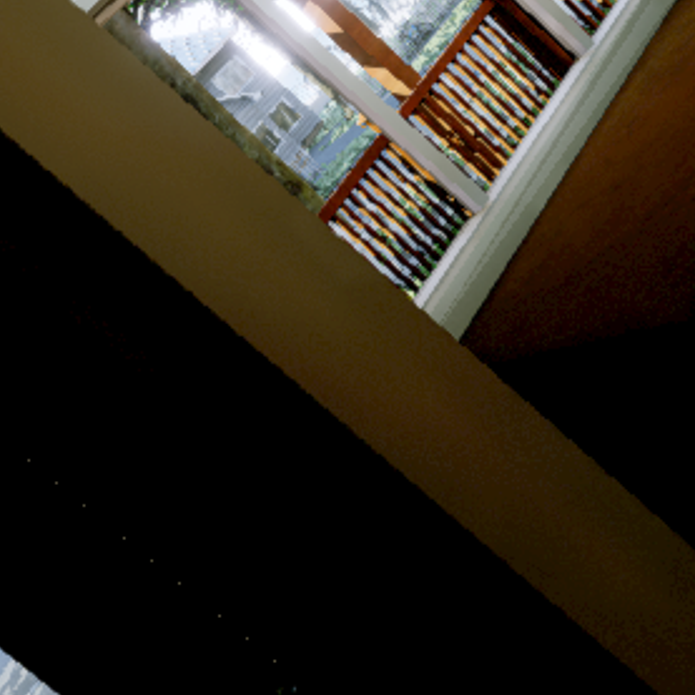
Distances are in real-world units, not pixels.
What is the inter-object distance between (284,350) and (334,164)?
24346mm

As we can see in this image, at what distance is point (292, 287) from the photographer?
78cm

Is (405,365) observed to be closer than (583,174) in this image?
Yes

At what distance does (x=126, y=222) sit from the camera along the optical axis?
0.72m

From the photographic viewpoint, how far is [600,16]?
499 cm

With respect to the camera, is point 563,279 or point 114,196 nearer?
point 114,196

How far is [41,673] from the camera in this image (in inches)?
33.1

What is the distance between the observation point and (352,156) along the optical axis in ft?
74.5

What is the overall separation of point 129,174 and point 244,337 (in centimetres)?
19

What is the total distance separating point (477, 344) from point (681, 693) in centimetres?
101

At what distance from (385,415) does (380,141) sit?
4.03 metres

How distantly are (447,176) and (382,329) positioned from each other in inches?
65.2

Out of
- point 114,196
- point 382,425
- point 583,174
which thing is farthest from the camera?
point 583,174

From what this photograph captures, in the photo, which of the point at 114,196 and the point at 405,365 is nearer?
the point at 114,196

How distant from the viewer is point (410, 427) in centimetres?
81

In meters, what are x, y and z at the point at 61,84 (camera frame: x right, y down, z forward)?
(-0.27, -0.25, 0.71)

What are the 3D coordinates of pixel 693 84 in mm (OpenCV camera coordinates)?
(756, -599, 1927)

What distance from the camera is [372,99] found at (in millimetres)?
2313

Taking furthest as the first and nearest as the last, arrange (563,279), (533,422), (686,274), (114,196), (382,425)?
1. (563,279)
2. (686,274)
3. (533,422)
4. (382,425)
5. (114,196)

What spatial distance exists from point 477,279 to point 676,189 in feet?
2.39

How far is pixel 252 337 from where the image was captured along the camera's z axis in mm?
755

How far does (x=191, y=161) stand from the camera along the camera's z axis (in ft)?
2.48

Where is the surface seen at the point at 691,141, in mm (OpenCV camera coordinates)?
(670, -420, 1728)
